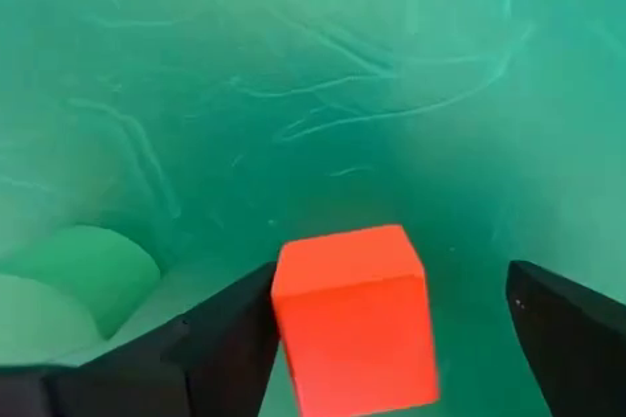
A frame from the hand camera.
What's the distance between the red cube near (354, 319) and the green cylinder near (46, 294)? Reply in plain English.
A string stretched from the red cube near (354, 319) to the green cylinder near (46, 294) would measure 2.2 in.

